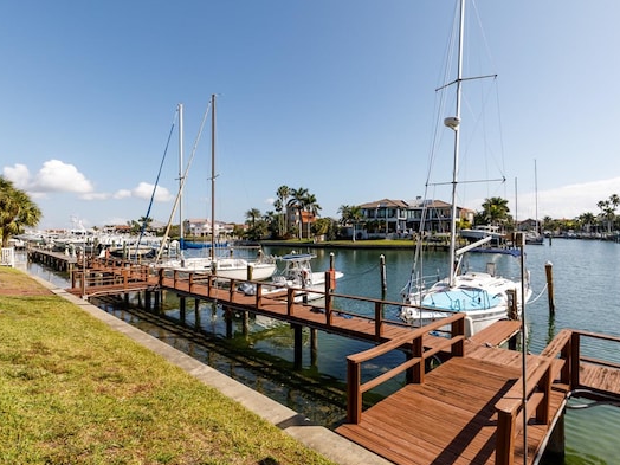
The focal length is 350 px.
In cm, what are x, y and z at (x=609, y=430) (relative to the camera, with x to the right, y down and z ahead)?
(722, 477, 833)

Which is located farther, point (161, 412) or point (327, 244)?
point (327, 244)

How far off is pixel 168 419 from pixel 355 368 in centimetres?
298

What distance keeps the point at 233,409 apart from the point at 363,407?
4958mm

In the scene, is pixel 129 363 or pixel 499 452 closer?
pixel 499 452

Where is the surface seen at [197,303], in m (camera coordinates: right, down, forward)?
(-6.01, 3.81, 18.54)

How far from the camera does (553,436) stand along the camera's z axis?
7.01 m

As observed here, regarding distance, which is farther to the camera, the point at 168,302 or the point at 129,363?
the point at 168,302

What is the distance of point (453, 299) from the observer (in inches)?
561

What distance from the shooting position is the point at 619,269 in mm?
38777

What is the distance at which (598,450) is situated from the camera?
7.53 m

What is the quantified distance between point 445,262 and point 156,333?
3976 centimetres

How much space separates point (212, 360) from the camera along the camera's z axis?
1269 cm

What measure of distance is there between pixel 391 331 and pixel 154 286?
14342 mm

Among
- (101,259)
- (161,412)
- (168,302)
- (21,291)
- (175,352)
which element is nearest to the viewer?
(161,412)

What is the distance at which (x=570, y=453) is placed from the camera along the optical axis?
7390mm

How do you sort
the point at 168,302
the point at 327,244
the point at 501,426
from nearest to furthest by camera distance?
the point at 501,426
the point at 168,302
the point at 327,244

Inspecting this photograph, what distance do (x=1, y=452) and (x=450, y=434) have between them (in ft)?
19.1

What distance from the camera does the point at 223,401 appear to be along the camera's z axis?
6213 mm

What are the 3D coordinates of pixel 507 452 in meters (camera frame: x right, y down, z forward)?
(2.27, 2.54, 4.00)

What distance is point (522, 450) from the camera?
15.9 feet

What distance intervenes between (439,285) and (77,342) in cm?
1475

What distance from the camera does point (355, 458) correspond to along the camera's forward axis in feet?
15.3
